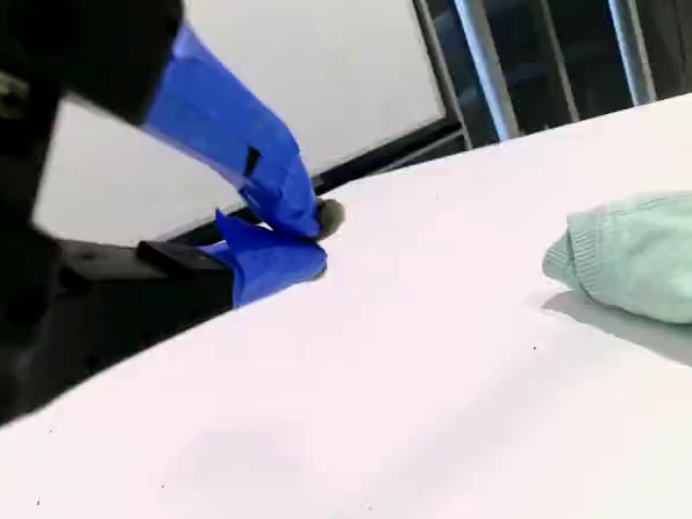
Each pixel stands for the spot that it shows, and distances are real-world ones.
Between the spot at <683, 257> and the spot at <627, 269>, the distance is 1.4 cm.
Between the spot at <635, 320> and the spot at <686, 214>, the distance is 3.3 cm.
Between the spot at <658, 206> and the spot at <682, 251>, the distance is 1.8 cm.
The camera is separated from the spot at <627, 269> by 13.2 cm.
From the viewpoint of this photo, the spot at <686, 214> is 12.6 cm away.
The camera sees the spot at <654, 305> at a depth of 12.5 cm.
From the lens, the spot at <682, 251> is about 12.1 cm away.
